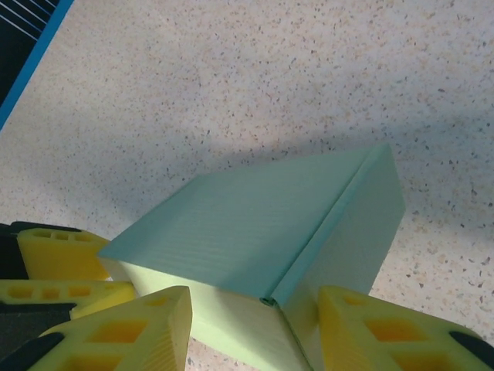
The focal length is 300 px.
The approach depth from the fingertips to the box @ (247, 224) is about 1.7 inches.
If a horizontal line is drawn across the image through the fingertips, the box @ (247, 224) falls above it.
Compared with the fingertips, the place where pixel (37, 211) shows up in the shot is higher.
